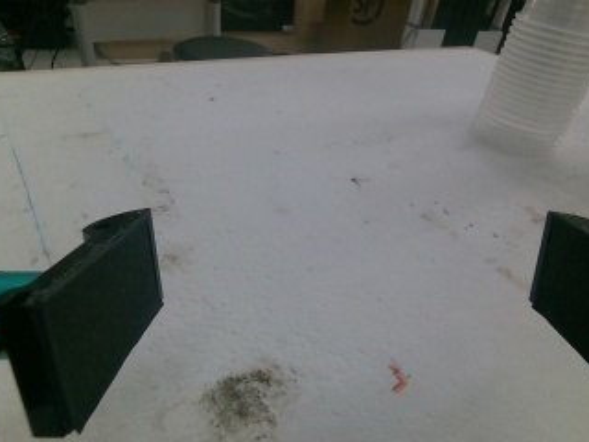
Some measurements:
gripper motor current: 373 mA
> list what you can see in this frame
A dirty white tabletop with dark smudges and a small red mark or scrap, a stack of clear plastic cups, two black gripper fingers, a bit of something teal at the left edge, and a brown box and a dark rounded seat or similar shape in the background.
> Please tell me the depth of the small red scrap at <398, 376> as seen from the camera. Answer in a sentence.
The distance from the camera to the small red scrap at <398, 376> is 0.139m.
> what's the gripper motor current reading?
373 mA
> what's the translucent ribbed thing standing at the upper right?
It's a stack of nested cups.
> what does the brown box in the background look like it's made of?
It looks like cardboard.
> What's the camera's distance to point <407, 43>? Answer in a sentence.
The depth of point <407, 43> is 2.261m.
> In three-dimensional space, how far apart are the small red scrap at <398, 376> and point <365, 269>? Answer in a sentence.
Measured in 3D, the distance from the small red scrap at <398, 376> to point <365, 269> is 0.055m.
